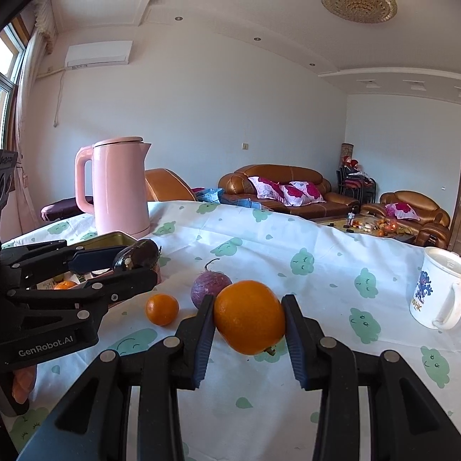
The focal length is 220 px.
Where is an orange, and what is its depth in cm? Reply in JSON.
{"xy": [248, 311], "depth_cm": 10.1}
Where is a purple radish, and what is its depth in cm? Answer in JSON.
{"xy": [210, 282], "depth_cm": 23.7}
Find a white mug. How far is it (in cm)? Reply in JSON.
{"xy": [429, 306], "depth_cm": 21.4}
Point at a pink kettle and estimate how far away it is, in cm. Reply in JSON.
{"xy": [117, 160], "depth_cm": 37.0}
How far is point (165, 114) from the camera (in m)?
2.127
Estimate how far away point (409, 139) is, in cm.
287.1
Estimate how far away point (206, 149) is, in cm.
258.8
